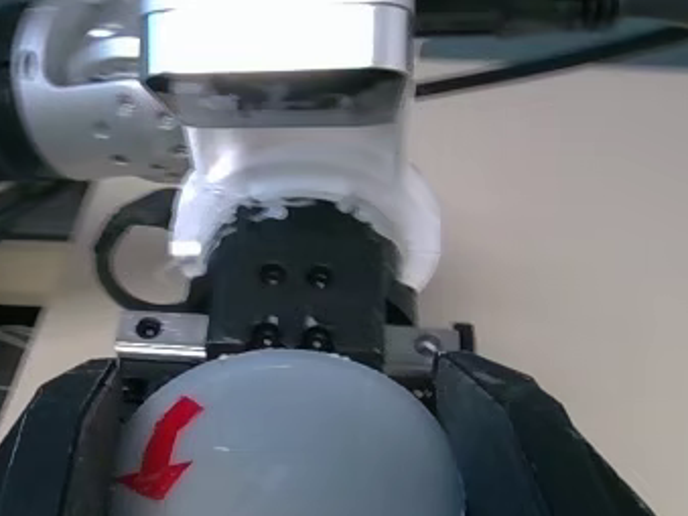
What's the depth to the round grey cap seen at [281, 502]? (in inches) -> 4.0in
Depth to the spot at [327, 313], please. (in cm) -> 16.6cm
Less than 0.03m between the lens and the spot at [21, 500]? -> No
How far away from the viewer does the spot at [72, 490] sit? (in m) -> 0.086m
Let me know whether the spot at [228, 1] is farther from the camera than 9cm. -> Yes
